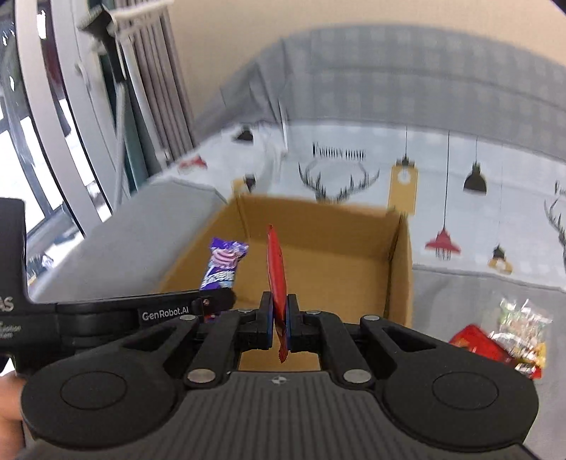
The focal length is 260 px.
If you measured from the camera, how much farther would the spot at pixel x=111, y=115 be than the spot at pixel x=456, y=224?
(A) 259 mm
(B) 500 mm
(A) 259 mm
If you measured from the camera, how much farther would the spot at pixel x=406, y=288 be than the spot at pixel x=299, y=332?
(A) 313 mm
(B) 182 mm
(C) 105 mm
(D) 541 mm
(B) 182 mm
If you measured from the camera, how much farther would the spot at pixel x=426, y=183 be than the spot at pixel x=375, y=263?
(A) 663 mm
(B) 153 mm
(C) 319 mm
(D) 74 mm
(D) 74 mm
